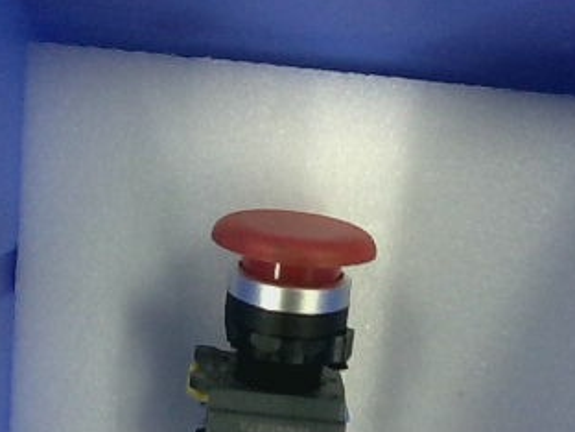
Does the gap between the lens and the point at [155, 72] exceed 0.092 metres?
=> Yep.
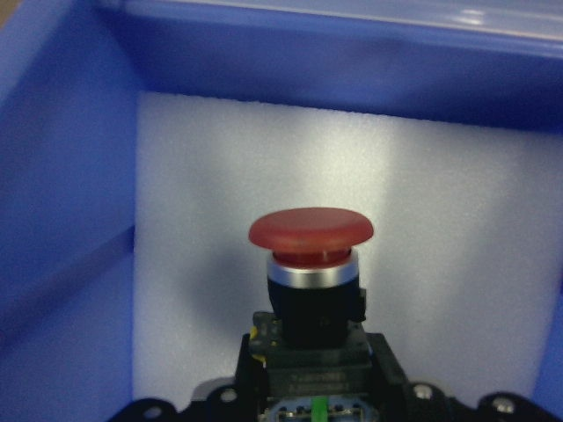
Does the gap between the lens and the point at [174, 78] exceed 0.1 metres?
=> Yep.
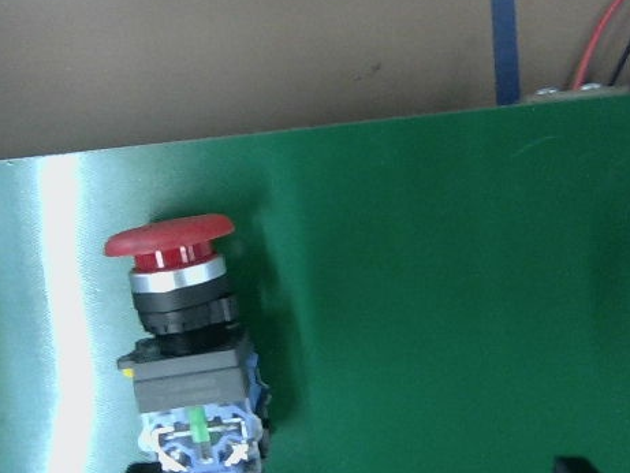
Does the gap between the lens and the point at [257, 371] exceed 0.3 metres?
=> Nope.
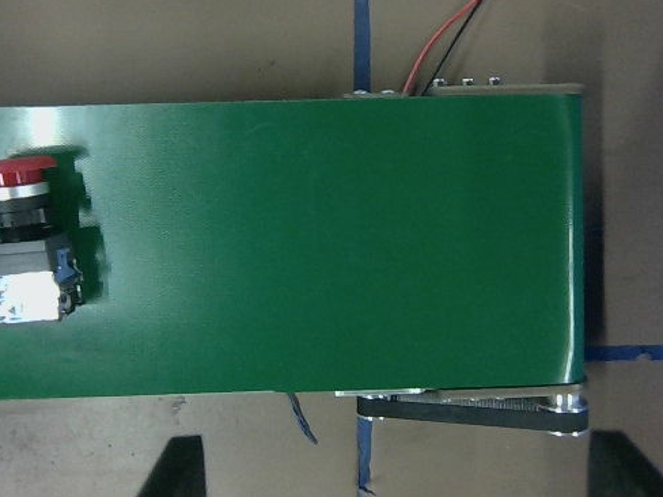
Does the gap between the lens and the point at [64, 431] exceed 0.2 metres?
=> Yep.
